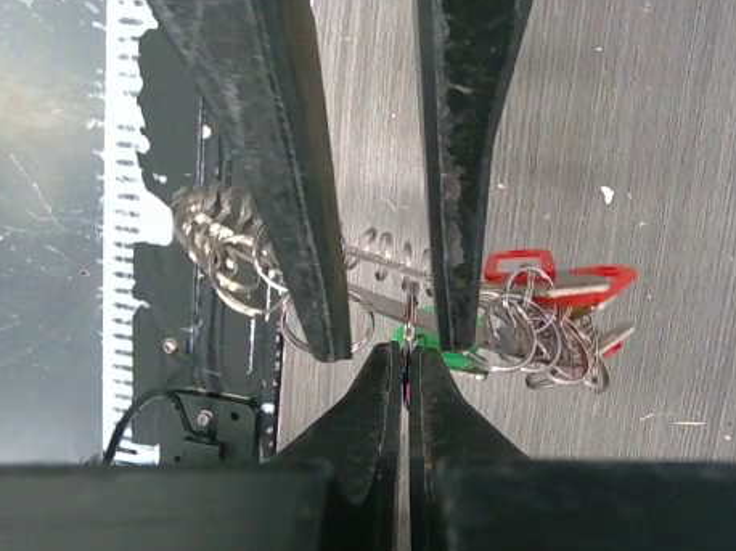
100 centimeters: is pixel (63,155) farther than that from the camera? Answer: no
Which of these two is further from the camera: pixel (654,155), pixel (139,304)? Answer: pixel (139,304)
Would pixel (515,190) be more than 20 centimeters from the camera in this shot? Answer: yes
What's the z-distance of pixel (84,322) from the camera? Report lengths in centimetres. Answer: 45.4 centimeters
